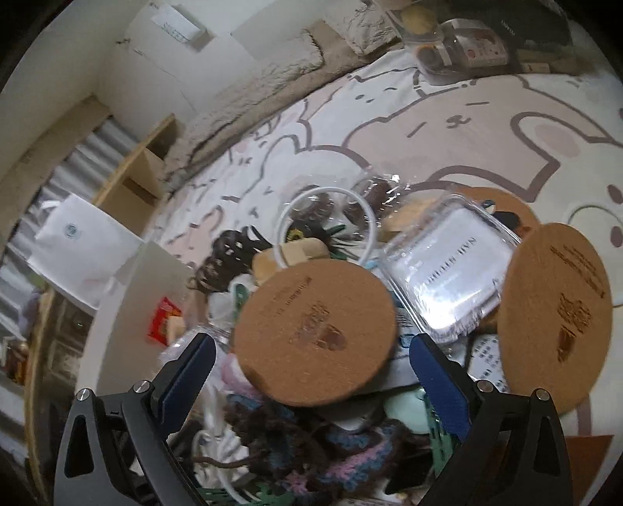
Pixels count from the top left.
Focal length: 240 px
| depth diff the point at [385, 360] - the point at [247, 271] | -0.142 meters |
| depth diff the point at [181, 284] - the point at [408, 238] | 0.214 meters |
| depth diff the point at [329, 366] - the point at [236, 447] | -0.021 meters |
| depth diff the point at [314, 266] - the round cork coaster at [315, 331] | 0.035 meters |
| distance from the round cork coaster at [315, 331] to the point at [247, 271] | 0.145 meters |
